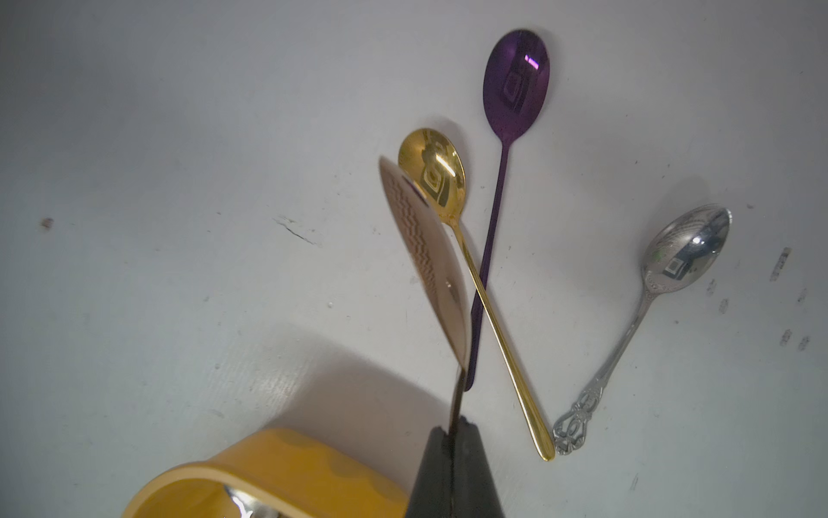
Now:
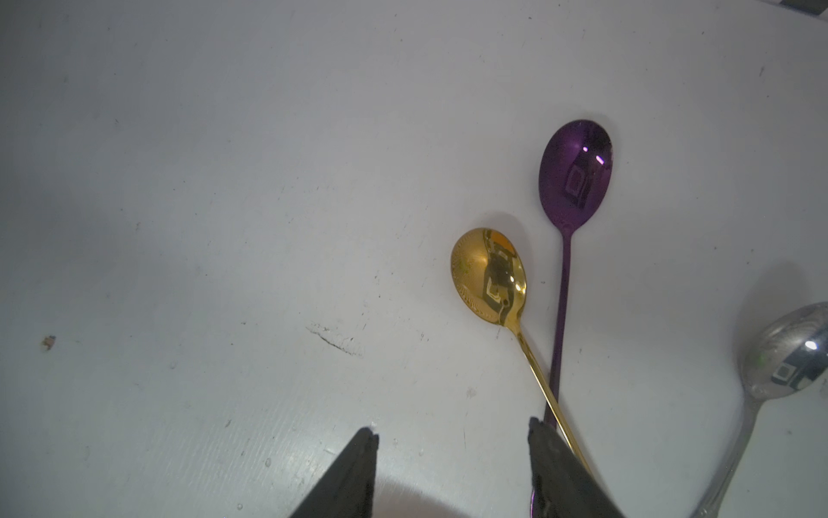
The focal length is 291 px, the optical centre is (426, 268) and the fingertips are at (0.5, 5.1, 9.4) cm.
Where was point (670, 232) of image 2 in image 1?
[599, 144]
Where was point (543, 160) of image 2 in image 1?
[487, 69]
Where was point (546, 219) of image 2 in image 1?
[489, 129]
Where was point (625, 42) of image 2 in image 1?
out of view
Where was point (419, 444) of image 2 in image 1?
[368, 321]
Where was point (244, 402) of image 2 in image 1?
[220, 282]
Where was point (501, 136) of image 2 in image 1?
[453, 47]
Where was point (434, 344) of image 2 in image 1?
[384, 237]
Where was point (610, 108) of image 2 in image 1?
[556, 24]
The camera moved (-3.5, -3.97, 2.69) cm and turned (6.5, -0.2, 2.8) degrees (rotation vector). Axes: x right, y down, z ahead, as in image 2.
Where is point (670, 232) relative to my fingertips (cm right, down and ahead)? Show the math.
In image 1: (599, 144)
Lens distortion: small
Corrected for the turn = (599, 144) rotated by (-6.5, 0.2, -2.8) degrees = (588, 173)
Disparity in x = 588 − 670 = -82 px
Pixels from centre = 588 − 426 = 162 px
Depth = (focal length × move right − pixels from centre × move ahead) ÷ disparity = (291 × (-3.5) − 162 × 2.69) ÷ (-82) = (-1018.5 − 435.78) ÷ (-82) = -1454.28 ÷ (-82) = 17.7 cm
Right of the camera = (x − centre x) × depth ÷ focal length = (670 − 426) × 17.7 ÷ 291 = 14.8 cm
Down from the camera = (y − centre y) × depth ÷ focal length = (232 − 268) × 17.7 ÷ 291 = -2.2 cm
Offset = (right, down, depth) − fingertips = (14.8, -2.2, 17.7) − (0.5, 5.1, 9.4) = (14.3, -7.3, 8.3) cm
Is that point where the fingertips would close? no
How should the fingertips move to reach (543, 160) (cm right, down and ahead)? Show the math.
In image 1: (487, 69)
Lens distortion: small
Corrected for the turn = (487, 69) rotated by (-6.5, 0.2, -2.8) degrees = (476, 112)
Disparity in x = 476 − 543 = -67 px
Pixels from centre = 476 − 426 = 50 px
Depth = (focal length × move right − pixels from centre × move ahead) ÷ disparity = (291 × (-3.5) − 50 × 2.69) ÷ (-67) = (-1018.5 − 134.5) ÷ (-67) = -1153 ÷ (-67) = 17.2 cm
Right of the camera ≈ 6.9 cm
Down from the camera ≈ -6.0 cm
Offset = (right, down, depth) − fingertips = (6.9, -6.0, 17.2) − (0.5, 5.1, 9.4) = (6.4, -11.1, 7.8) cm
Is that point where the fingertips would close? no
